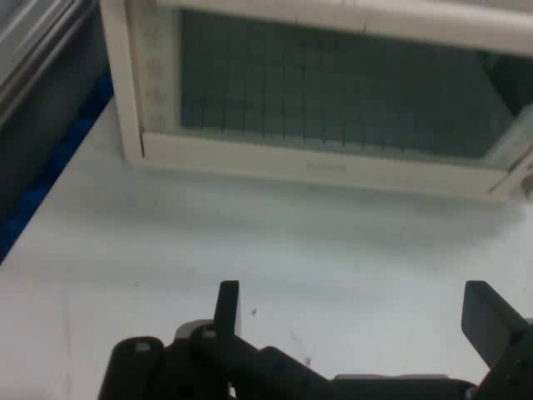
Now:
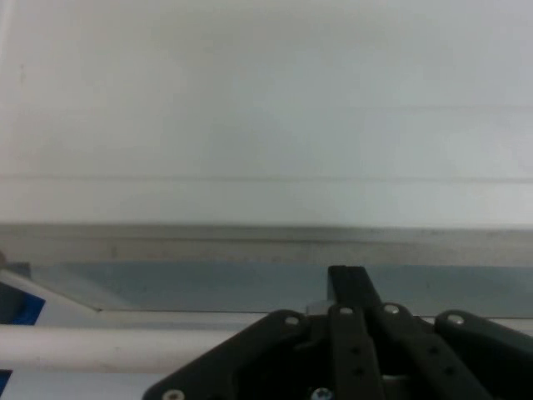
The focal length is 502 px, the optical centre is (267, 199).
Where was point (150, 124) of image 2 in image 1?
out of view
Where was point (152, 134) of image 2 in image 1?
out of view
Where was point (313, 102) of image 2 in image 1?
out of view
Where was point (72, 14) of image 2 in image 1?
out of view
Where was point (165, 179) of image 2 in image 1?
out of view
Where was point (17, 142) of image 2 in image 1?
out of view
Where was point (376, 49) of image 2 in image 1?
out of view
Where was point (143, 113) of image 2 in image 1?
out of view
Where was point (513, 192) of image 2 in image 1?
out of view
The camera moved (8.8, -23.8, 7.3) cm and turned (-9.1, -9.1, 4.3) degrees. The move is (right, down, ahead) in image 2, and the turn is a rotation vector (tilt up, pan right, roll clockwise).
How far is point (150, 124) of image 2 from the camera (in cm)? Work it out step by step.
In image 1: out of view, so can't triangulate
Estimated depth ≈ 22.9 cm
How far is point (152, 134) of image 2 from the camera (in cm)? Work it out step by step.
In image 1: out of view, so can't triangulate
Estimated depth ≈ 22.7 cm
